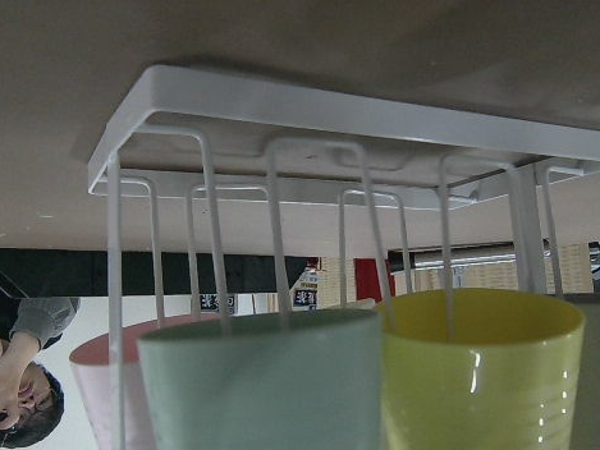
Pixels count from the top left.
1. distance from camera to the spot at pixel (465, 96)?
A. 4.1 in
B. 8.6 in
B
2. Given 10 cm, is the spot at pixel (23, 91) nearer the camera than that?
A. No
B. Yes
A
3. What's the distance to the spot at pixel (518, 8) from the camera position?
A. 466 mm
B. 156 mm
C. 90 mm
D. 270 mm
B
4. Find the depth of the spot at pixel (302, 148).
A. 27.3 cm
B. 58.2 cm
A
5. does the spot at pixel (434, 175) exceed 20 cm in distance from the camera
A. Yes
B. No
A
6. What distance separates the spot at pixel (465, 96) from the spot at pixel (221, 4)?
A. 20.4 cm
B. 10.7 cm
B
